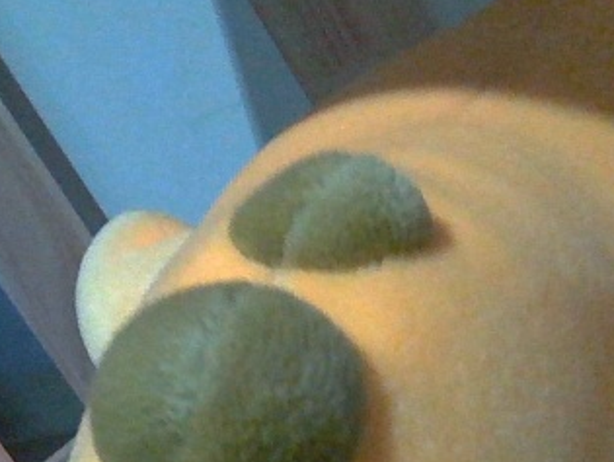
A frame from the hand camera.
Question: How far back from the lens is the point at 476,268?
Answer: The camera is 0.077 m from the point at 476,268.

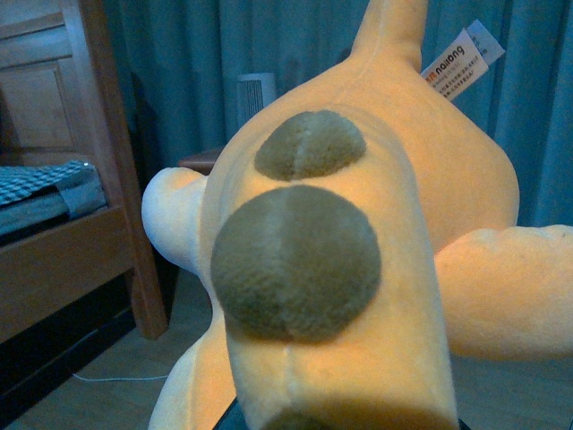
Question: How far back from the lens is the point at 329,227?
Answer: The camera is 0.071 m from the point at 329,227.

